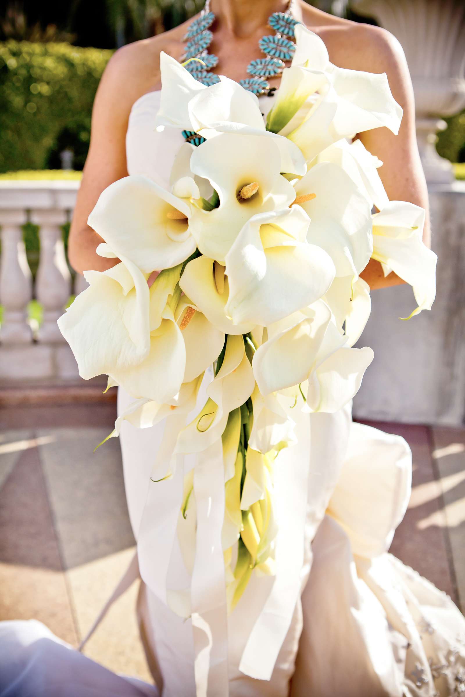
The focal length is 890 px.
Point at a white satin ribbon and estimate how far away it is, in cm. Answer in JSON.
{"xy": [285, 558], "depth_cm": 119.6}
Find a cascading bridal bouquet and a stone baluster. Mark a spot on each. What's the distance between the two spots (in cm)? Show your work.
Cascading bridal bouquet: pixel (244, 302), depth ≈ 81.5 cm
Stone baluster: pixel (51, 272), depth ≈ 301.7 cm
Difference in the image plane ≈ 65.7 cm
Depth difference = 301.7 − 81.5 = 220.2 cm
Total distance = √(difference in the image plane² + depth difference²) = √(65.7² + 220.2²) = 229.8 cm
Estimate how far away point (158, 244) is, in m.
0.866
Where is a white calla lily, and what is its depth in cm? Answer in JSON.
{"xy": [217, 110], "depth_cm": 85.0}
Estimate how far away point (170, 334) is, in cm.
87.9
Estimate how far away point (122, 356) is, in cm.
85.6
